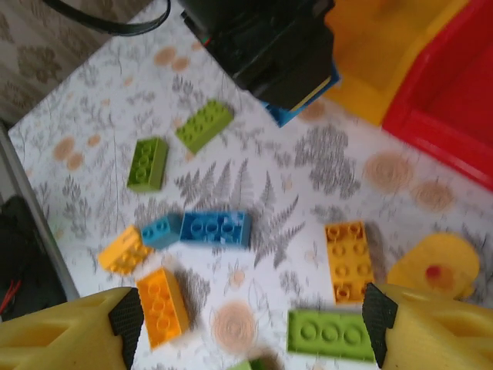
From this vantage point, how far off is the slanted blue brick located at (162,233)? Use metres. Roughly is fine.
About 0.29 m from the camera.
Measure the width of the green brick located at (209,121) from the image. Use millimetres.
It measures about 34 mm.
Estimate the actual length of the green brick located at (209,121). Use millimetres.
64 mm end to end.
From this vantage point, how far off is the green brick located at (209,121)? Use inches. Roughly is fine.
13 in from the camera.
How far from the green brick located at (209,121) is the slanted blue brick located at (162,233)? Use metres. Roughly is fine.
I get 0.13 m.
